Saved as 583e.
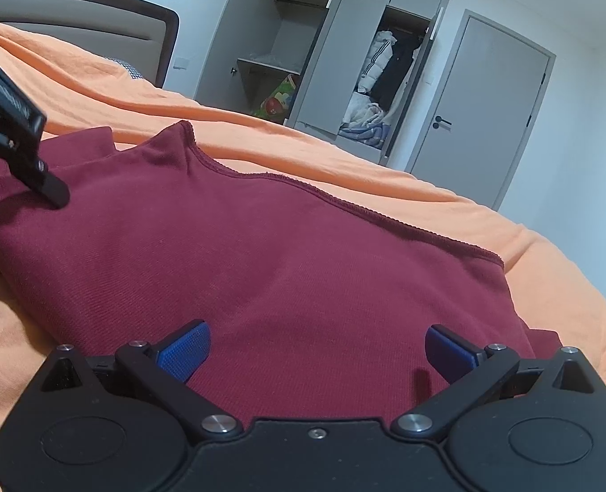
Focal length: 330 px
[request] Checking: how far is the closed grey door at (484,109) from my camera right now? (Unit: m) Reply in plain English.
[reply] The distance from the camera to the closed grey door at (484,109) is 2.37 m.
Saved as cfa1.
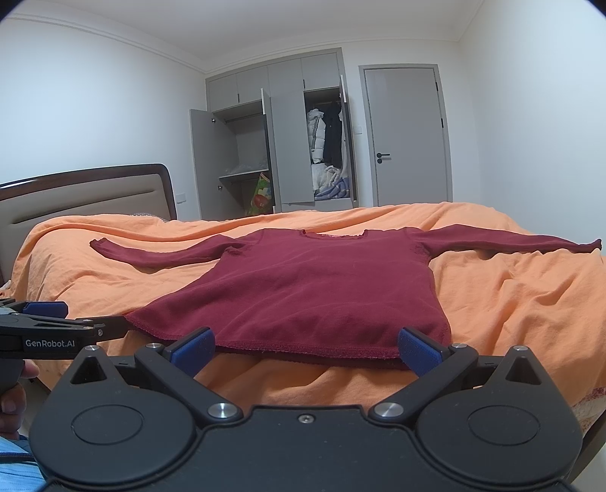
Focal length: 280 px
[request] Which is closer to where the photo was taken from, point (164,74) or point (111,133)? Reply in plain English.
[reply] When point (164,74) and point (111,133) are compared by distance to the camera, the closer is point (111,133).
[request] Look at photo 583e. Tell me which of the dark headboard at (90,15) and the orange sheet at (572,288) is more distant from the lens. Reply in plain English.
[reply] Of the dark headboard at (90,15) and the orange sheet at (572,288), the one with the larger depth is the dark headboard.
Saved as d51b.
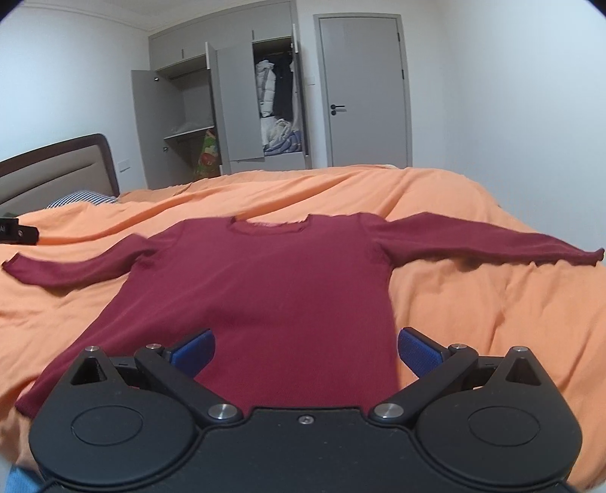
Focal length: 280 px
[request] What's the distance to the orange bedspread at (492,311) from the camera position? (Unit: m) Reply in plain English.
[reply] Measured from the camera, the orange bedspread at (492,311) is 0.25 m away.
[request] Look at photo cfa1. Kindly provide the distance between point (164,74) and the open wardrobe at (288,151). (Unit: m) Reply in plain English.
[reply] Point (164,74) and the open wardrobe at (288,151) are 1.73 m apart.
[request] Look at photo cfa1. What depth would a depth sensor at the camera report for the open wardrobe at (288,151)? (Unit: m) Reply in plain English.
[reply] The open wardrobe at (288,151) has a depth from the camera of 3.07 m.
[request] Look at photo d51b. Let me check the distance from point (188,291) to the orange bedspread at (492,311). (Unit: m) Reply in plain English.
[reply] The distance separating point (188,291) and the orange bedspread at (492,311) is roughly 0.36 m.
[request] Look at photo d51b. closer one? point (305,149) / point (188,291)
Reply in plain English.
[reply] Comparing how far point (305,149) and point (188,291) are from the camera, the nearer is point (188,291).
